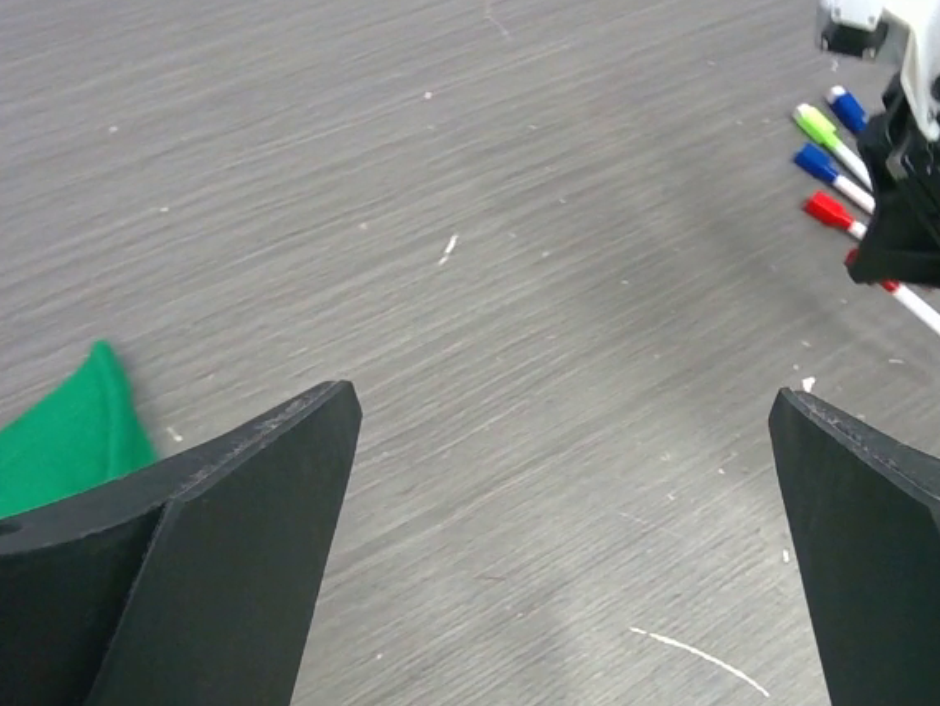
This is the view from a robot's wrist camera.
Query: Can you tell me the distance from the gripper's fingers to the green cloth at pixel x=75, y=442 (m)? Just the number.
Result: 0.333
